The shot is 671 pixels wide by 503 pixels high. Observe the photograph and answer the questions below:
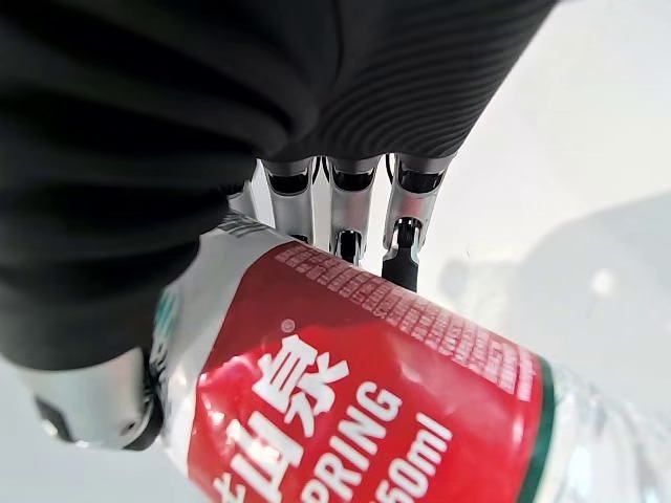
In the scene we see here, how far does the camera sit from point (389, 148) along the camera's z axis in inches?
3.06

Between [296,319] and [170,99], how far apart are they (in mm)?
53

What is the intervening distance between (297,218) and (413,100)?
81 mm

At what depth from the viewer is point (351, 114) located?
6.3 cm

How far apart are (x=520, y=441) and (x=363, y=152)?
0.233 ft

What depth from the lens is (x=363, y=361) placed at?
72 millimetres

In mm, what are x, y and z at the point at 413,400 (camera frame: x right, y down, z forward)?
(18, 29, 67)

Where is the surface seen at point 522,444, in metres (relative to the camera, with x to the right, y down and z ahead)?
(0.039, 0.036, 0.062)

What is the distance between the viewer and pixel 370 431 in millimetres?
66

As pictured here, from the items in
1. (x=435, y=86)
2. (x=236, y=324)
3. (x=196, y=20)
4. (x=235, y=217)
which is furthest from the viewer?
(x=235, y=217)

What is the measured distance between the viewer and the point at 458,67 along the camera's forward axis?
56mm

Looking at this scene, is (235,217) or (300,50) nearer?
(300,50)

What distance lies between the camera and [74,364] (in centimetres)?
6.3

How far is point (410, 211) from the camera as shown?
0.130 m

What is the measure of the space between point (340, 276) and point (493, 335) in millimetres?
43

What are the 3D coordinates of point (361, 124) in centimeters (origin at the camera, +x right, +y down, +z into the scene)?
(0.7, -3.0, 6.6)

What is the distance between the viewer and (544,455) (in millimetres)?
62

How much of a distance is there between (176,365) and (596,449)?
0.310ft

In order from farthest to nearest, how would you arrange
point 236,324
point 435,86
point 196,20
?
point 236,324 > point 435,86 > point 196,20

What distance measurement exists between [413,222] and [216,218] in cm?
9.3

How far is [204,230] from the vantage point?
0.060 m

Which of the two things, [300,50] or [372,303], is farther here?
[372,303]

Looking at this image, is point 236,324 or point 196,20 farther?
point 236,324
